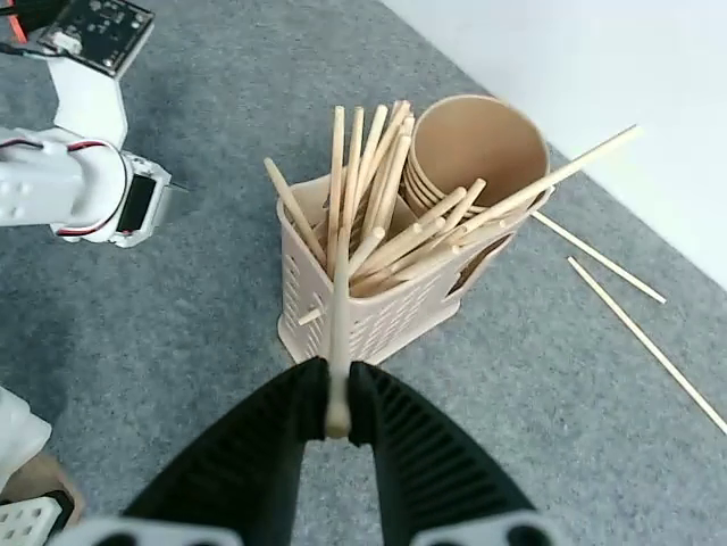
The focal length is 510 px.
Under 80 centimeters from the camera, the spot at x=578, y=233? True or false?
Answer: true
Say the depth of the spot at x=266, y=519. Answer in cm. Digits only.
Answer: 8.2
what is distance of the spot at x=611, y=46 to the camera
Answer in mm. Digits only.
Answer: 429
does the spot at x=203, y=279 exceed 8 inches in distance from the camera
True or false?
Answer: true
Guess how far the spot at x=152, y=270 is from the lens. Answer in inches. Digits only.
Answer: 14.8
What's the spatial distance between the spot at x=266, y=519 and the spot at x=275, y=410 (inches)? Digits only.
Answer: 1.0
